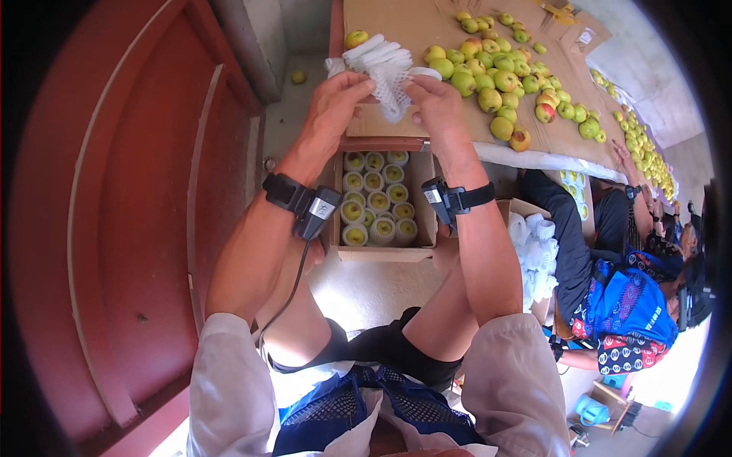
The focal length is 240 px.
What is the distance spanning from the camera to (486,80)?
434 mm

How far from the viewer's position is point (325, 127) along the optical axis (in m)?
0.25

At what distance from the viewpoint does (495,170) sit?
2.907 feet

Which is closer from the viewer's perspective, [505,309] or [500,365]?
[500,365]

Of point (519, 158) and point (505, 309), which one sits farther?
point (519, 158)

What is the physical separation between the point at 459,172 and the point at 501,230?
0.09 meters

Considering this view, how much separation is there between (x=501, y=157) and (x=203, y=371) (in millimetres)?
656

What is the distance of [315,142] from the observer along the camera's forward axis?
0.831 ft

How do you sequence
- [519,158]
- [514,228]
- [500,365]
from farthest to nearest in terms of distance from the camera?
[514,228]
[519,158]
[500,365]

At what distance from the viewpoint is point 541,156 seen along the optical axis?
46.7 cm

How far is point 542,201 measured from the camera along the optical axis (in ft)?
2.12

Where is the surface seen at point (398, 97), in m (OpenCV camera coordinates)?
(0.053, -0.212, 0.309)

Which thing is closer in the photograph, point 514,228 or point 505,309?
point 505,309

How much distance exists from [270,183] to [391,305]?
2.223ft

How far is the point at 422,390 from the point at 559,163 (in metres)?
0.68

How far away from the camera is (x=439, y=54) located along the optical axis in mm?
426

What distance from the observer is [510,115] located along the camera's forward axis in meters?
0.43

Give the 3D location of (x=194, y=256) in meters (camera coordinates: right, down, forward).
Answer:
(-0.364, 0.043, 0.407)

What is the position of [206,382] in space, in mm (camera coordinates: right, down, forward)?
(-166, 154, 168)

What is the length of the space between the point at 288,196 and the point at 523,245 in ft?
2.36

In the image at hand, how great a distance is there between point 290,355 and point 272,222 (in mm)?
256

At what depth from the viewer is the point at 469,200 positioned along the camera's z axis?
269 mm

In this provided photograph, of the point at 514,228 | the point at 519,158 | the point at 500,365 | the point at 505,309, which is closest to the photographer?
the point at 500,365
